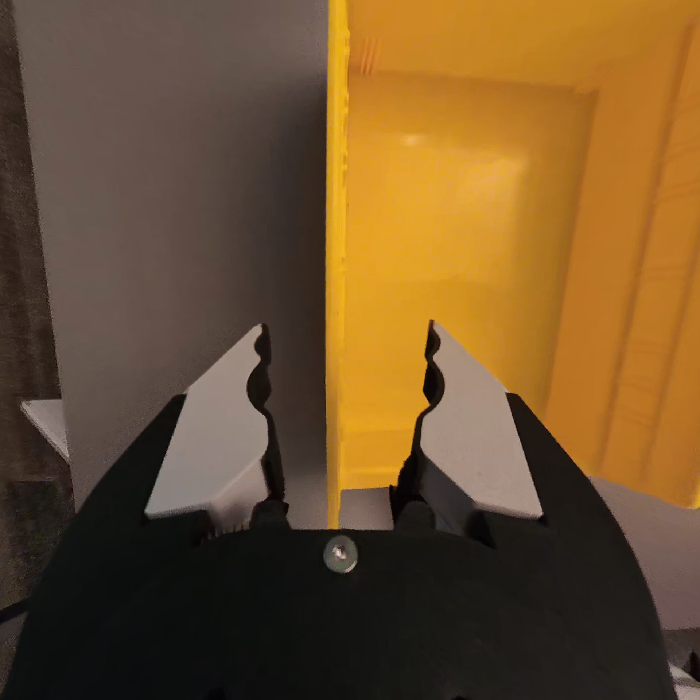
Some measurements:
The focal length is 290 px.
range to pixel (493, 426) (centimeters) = 7.8
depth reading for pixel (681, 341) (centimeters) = 17.2
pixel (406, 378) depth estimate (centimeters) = 24.2
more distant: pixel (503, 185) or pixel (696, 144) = pixel (503, 185)
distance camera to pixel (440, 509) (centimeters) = 6.9
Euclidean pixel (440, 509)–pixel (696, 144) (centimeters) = 24.7
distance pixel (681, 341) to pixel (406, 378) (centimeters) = 16.6
